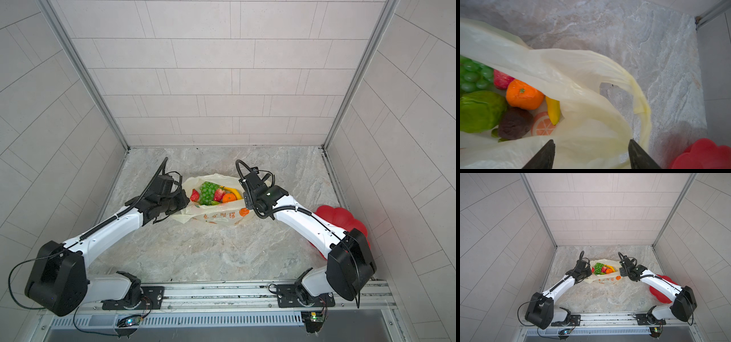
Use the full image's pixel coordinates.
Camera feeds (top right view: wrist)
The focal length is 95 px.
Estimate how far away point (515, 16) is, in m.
0.262
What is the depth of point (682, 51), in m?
0.348
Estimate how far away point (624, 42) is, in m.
0.310
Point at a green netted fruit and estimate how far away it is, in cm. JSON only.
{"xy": [480, 111], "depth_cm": 16.7}
